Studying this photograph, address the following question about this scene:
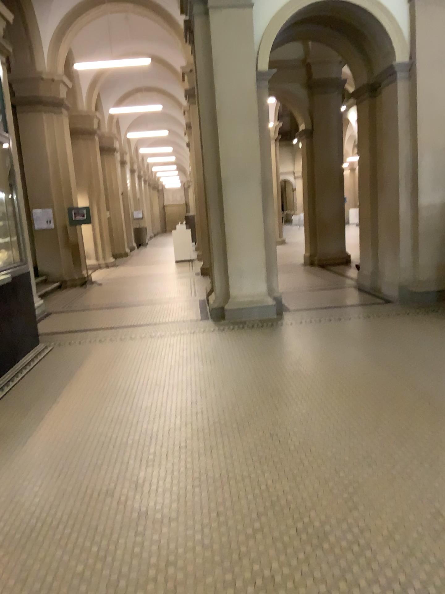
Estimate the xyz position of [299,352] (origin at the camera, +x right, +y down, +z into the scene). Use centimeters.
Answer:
(75, 57, 493)

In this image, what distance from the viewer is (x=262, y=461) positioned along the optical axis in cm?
288

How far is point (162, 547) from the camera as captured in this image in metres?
2.20

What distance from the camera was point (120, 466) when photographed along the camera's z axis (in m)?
2.94

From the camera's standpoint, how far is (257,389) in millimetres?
4027

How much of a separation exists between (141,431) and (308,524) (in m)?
1.47

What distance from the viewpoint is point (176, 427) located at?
3.44 metres

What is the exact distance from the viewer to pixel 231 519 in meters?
2.36

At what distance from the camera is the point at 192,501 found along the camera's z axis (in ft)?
8.31

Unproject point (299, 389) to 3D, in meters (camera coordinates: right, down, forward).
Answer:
(0.61, 0.76, 3.96)

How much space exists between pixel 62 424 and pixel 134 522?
56.1 inches

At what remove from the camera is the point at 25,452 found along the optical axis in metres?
3.22

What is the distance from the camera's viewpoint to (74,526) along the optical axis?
2396 millimetres

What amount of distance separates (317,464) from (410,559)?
2.69 feet

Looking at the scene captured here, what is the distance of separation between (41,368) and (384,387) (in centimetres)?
324

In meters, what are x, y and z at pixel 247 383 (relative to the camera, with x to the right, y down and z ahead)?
(0.21, 0.74, 4.21)
